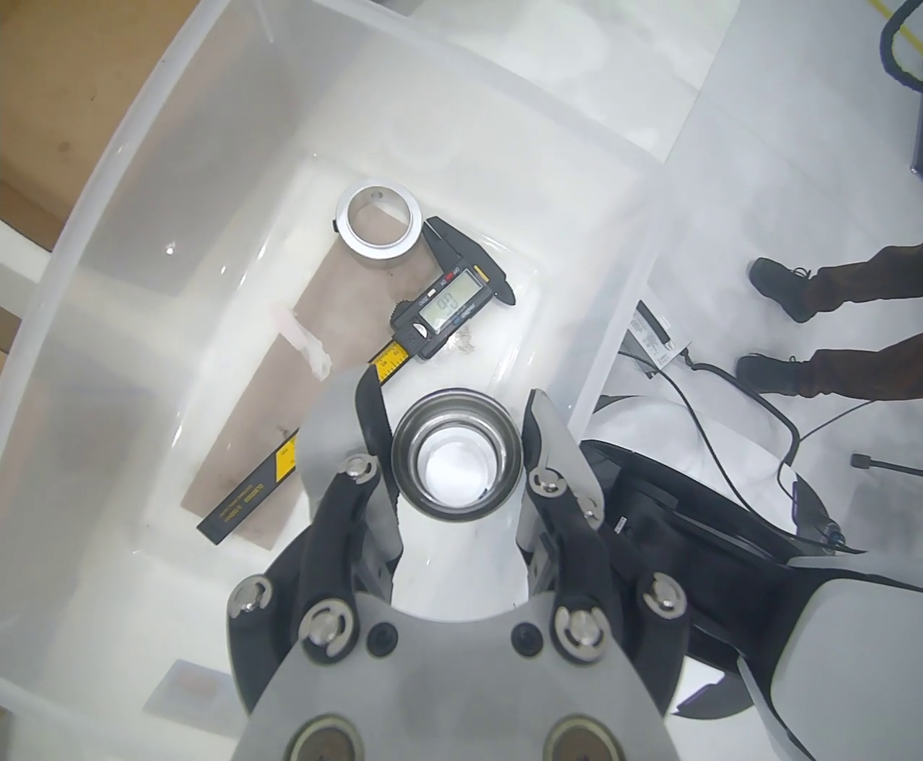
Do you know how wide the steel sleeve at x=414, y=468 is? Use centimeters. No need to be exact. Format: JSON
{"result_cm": 4}

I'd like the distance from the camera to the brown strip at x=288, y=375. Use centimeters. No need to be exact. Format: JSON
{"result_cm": 21}

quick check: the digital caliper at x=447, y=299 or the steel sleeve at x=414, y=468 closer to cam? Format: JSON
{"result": "steel sleeve"}

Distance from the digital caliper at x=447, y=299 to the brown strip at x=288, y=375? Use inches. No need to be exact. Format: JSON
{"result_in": 4}

